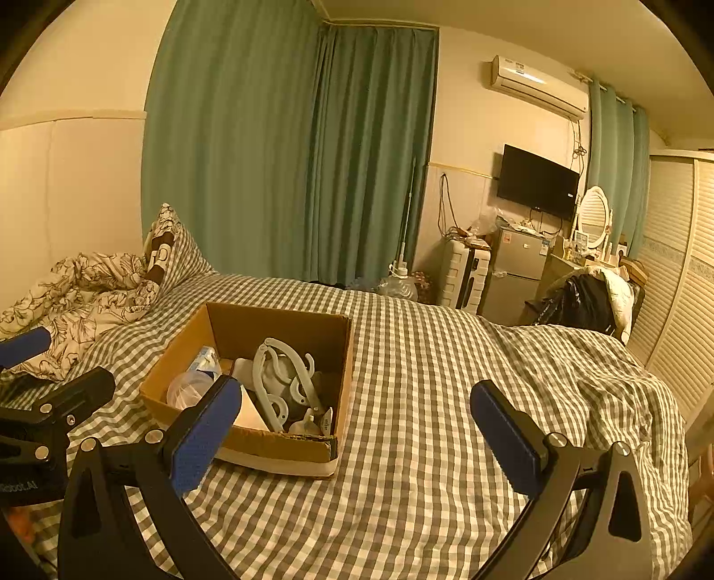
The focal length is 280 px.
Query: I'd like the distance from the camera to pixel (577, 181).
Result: Pixel (577, 181) sits about 1.57 meters away.
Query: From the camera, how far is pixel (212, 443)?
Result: About 0.08 meters.
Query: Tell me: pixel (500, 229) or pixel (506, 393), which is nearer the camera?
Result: Pixel (506, 393), it seems.
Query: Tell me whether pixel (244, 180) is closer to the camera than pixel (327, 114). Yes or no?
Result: yes
